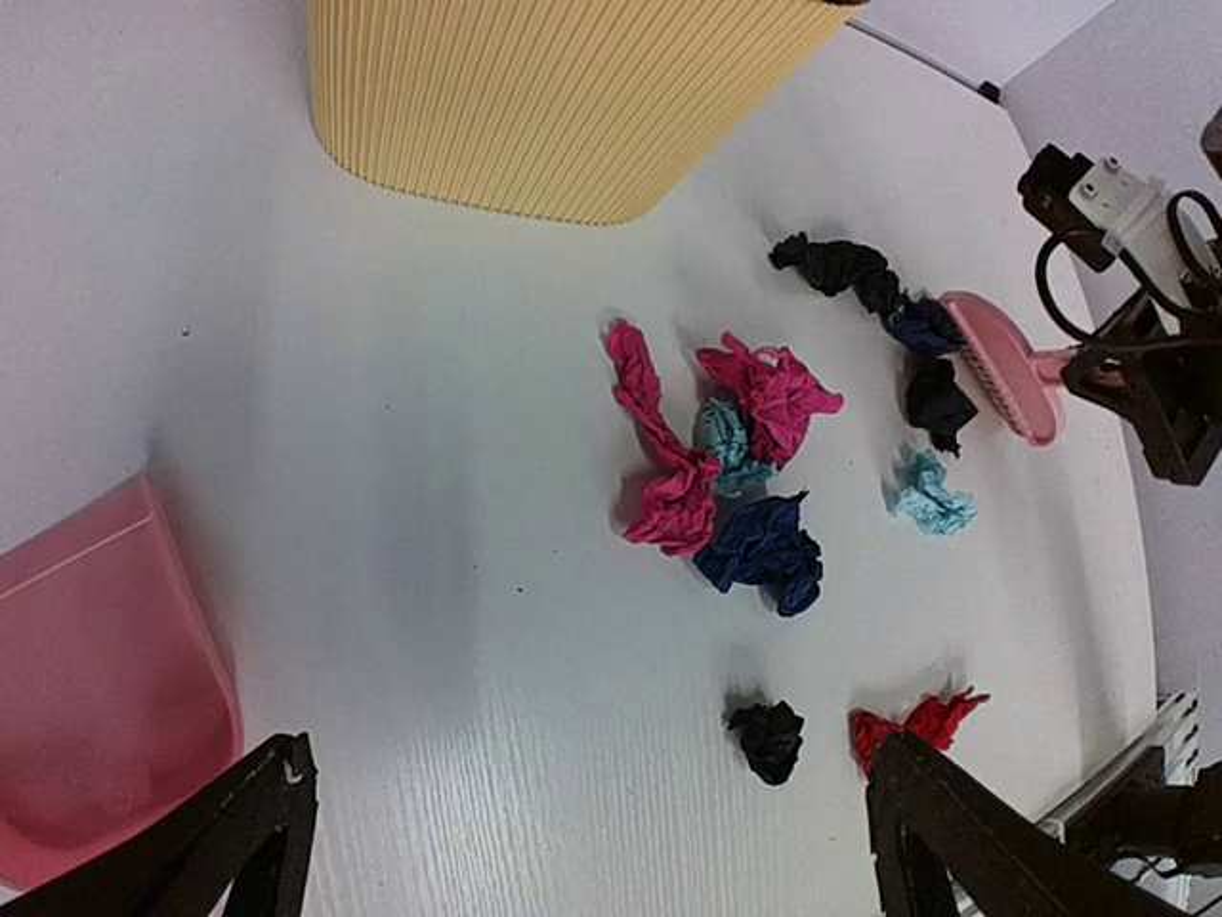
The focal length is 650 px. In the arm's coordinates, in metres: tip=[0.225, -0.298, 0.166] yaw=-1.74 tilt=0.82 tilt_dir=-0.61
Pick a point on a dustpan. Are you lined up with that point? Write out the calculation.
Dustpan: at (121, 717)
Where the gripper would land if it went straight down: (419, 690)
Gap right in the picture ≈ -0.119 m
Gap up in the picture ≈ -0.020 m
Picture right, in the arm's axes = (cos(yaw), sin(yaw)) = (cos(-1.74), sin(-1.74)) = (-0.168, -0.986)
Picture up, in the arm's axes = (-sin(yaw), cos(yaw)) = (0.986, -0.168)
Move = gap right · picture right + gap up · picture up = -0.119 · (-0.168, -0.986) + (-0.020) · (0.986, -0.168) = (0.000, 0.121) m
New position = tip + move = (0.225, -0.298) + (0.000, 0.121) = (0.225, -0.177) m
Length of the move = √(0.000² + 0.121²) = 0.121 m
Lined up (within 0.02 m)? 0.121 ≥ 0.02, so no
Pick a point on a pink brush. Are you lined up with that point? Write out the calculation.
Pink brush: at (1020, 377)
Where the gripper would land if it went straight down: (419, 690)
Gap right in the picture ≈ 0.311 m
Gap up in the picture ≈ 0.156 m
Picture right, in the arm's axes = (cos(yaw), sin(yaw)) = (cos(-1.74), sin(-1.74)) = (-0.168, -0.986)
Picture up, in the arm's axes = (-sin(yaw), cos(yaw)) = (0.986, -0.168)
Move = gap right · picture right + gap up · picture up = 0.311 · (-0.168, -0.986) + 0.156 · (0.986, -0.168) = (0.102, -0.333) m
New position = tip + move = (0.225, -0.298) + (0.102, -0.333) = (0.327, -0.631) m
Length of the move = √(0.102² + (-0.333)²) = 0.348 m
Lined up (within 0.02 m)? 0.348 ≥ 0.02, so no
